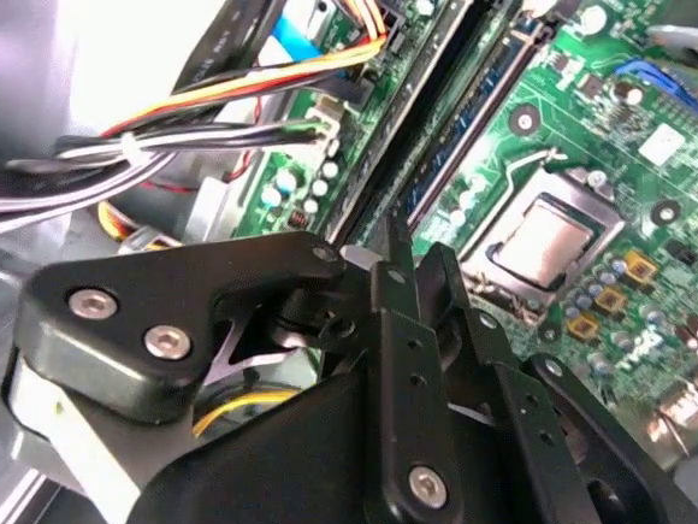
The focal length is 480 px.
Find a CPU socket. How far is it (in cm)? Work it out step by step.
Pixel: (544, 235)
Edge pixels: (488, 299), (588, 184)
Apparent size = √((588 − 488)² + (299 − 184)²) = 152 px
Physical size ≈ 6.5 cm
Depth = focal length × physical size / apparent size = 480 × 6.5 / 152 = 20.5 cm
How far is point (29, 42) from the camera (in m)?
0.189
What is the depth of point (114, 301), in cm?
7.5
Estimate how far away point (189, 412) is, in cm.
7.7
